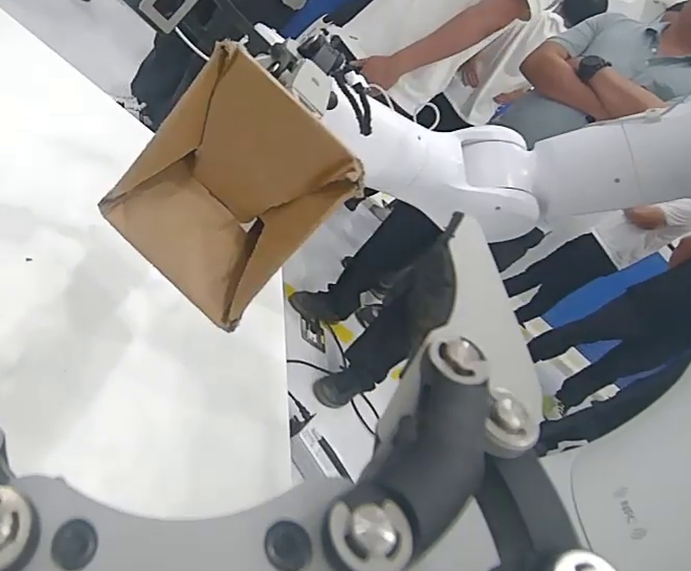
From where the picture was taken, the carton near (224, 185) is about 20.9 centimetres away.
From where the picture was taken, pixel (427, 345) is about 9.2 centimetres away.
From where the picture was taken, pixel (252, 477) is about 49.8 centimetres away.
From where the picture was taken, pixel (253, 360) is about 60.1 centimetres away.
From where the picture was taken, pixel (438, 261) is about 11.7 centimetres away.
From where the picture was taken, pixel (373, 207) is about 344.5 centimetres away.
